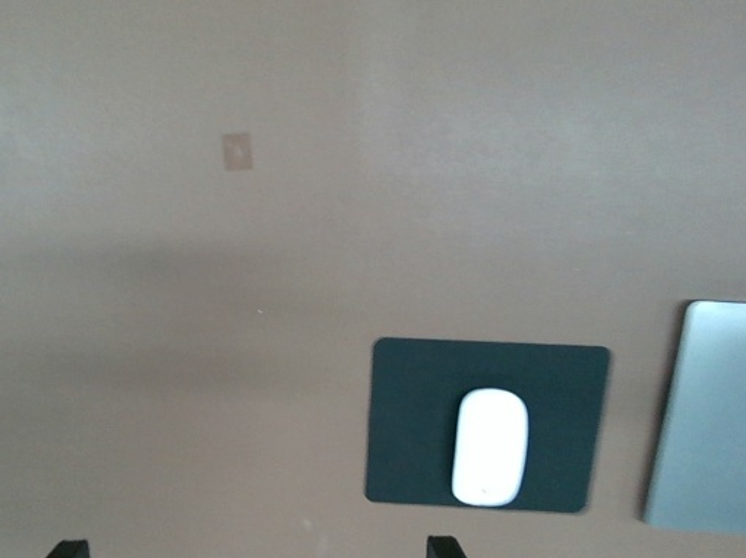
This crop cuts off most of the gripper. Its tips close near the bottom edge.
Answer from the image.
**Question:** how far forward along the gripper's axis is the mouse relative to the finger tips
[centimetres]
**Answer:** 33.0

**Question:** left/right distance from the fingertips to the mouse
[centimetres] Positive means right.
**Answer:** +18.1

